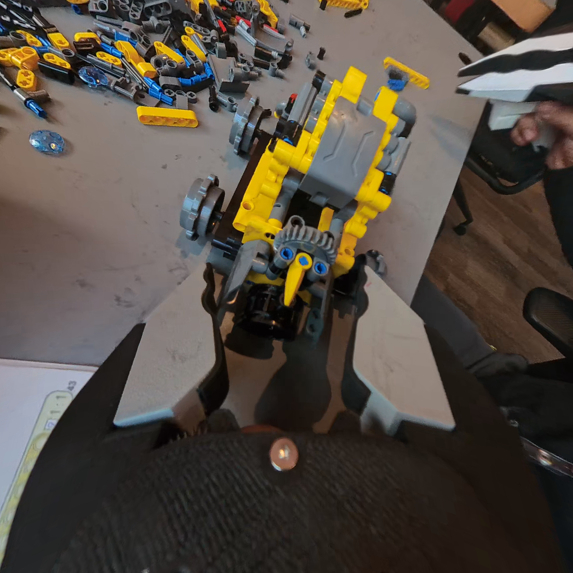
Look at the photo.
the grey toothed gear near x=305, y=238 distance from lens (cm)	10.3
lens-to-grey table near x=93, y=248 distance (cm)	13.6
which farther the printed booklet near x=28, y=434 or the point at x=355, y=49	point at x=355, y=49
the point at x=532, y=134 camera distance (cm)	28.2
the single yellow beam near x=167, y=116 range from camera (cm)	17.1
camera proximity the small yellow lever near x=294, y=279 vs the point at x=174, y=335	point at x=174, y=335
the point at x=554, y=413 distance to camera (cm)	21.4
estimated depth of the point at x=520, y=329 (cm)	129.7
